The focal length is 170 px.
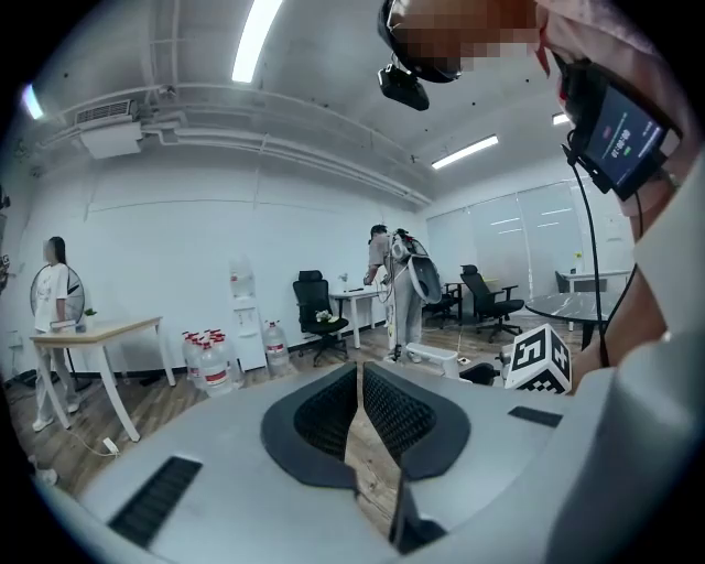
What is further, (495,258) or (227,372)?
(495,258)

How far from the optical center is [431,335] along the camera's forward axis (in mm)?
2325

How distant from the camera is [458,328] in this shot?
2400mm

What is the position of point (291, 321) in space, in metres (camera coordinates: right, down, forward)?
(-0.897, 0.546, 2.199)

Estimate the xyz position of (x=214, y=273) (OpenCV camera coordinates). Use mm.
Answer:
(-1696, -96, 1652)

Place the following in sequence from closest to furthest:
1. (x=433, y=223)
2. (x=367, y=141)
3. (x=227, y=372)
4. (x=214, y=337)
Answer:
(x=227, y=372), (x=214, y=337), (x=367, y=141), (x=433, y=223)

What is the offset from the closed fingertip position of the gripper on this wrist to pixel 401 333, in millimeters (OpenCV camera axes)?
(435, 452, 1460)

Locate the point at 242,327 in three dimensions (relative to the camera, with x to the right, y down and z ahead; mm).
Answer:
(-1260, 513, 1623)

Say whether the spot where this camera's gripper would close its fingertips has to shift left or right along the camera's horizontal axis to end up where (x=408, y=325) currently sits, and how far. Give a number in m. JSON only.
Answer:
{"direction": "right", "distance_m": 0.526}

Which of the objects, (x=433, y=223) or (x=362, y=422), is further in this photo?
(x=433, y=223)

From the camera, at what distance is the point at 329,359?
6.211 feet

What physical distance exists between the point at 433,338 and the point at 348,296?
1335mm

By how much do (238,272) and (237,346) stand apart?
0.827m

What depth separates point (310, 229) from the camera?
8.047 feet

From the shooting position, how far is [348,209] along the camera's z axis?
2923 mm

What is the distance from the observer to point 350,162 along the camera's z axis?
2268mm

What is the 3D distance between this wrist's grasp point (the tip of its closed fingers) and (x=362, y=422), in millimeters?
1163

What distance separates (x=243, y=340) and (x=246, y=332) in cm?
10.5

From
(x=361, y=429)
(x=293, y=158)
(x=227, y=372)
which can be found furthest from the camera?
(x=293, y=158)

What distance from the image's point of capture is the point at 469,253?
10.676ft

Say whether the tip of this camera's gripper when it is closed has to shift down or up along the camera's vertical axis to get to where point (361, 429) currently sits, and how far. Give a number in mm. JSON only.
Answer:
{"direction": "down", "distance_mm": 861}

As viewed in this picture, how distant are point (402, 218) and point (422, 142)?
178.1 centimetres

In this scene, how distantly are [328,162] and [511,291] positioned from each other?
4.005m

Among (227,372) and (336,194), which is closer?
(227,372)

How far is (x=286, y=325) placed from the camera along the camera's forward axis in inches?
84.79

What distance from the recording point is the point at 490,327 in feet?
6.583

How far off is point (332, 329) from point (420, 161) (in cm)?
316.0
